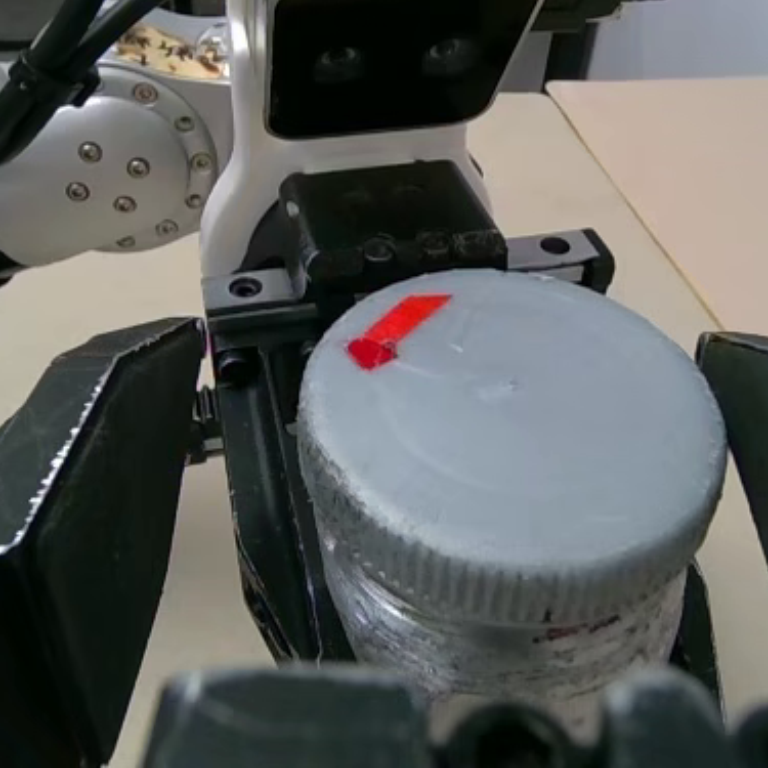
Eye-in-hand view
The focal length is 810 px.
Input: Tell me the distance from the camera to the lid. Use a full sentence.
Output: The lid lies at roughly 8.5 cm from the camera.
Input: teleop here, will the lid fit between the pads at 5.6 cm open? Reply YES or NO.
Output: YES
